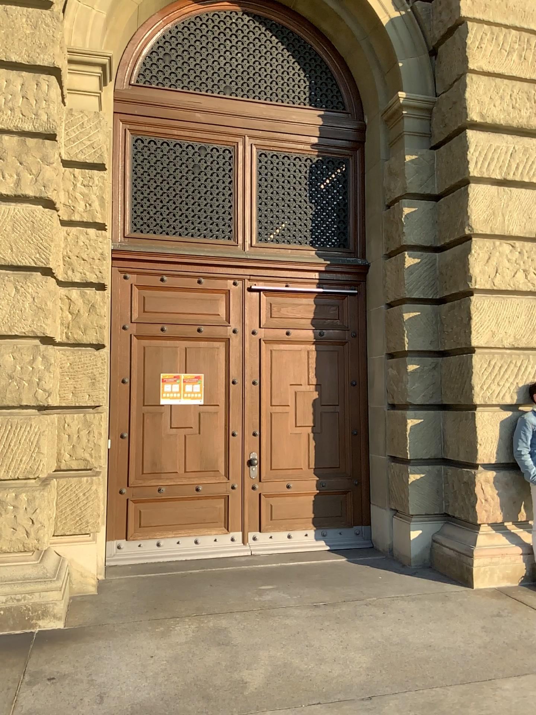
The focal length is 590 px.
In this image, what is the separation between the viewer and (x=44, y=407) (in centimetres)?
447

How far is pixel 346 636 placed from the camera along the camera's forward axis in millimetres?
3818

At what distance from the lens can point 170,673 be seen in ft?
10.9

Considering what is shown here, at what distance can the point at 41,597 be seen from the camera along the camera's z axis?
13.2 ft

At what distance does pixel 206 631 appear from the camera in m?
3.90

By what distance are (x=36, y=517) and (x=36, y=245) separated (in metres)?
2.02

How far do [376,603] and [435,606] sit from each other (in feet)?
1.41

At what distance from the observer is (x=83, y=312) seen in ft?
16.3

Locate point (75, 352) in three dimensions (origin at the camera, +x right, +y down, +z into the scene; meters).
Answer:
(-1.57, 0.02, 4.87)

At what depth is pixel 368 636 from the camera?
3811mm

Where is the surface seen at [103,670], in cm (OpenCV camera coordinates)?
(-93, 182, 336)

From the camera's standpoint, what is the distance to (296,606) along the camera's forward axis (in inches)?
173

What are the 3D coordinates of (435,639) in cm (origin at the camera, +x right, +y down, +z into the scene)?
(107, 184, 376)

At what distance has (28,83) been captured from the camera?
4535 millimetres
